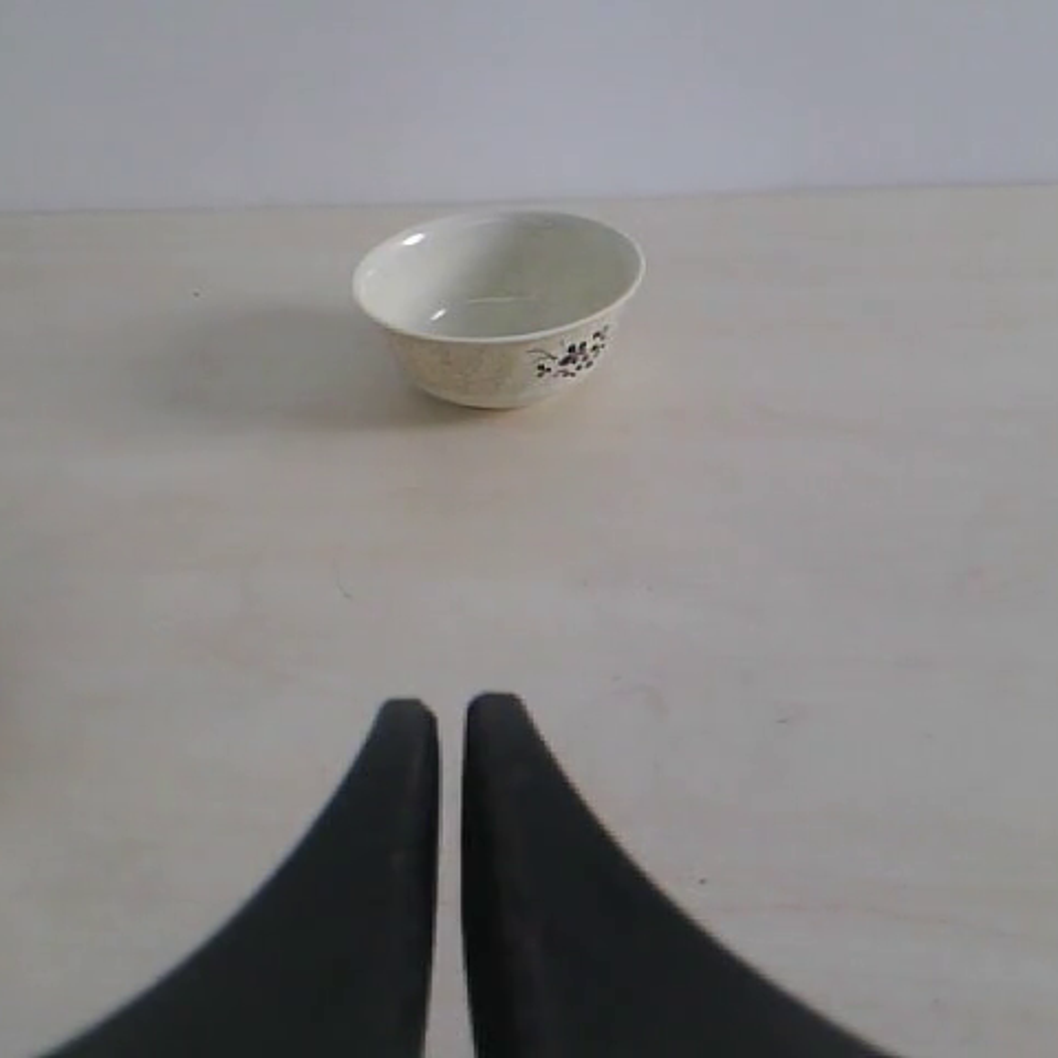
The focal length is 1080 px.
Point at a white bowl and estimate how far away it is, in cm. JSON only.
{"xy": [497, 307], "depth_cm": 52.5}
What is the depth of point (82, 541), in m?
0.435
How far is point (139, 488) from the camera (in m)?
0.461
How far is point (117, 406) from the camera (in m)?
0.516
